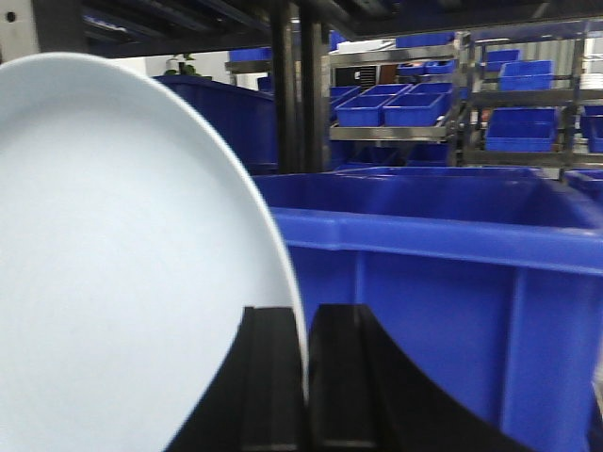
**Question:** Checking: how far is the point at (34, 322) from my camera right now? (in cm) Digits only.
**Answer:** 16.9

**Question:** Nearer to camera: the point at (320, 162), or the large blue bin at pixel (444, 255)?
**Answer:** large blue bin at pixel (444, 255)

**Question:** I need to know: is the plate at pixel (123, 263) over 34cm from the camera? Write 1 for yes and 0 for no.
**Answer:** 0

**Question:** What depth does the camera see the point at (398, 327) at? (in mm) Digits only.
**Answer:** 262

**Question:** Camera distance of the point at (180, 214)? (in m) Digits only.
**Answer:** 0.145

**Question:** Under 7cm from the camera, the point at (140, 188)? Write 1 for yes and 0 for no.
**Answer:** 0

